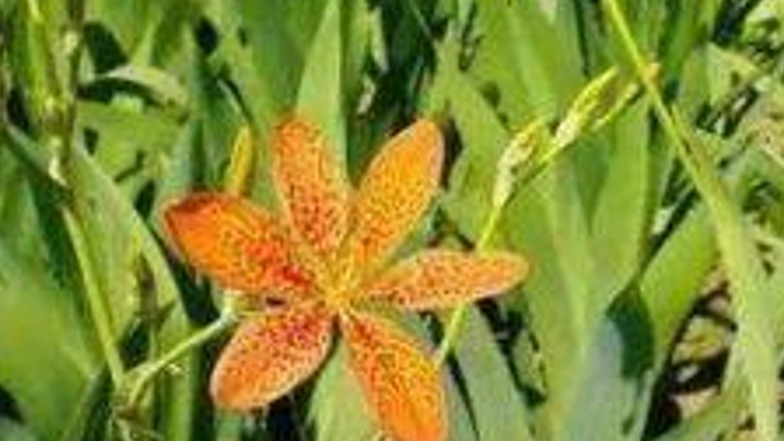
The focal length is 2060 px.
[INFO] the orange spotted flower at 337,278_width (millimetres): 48
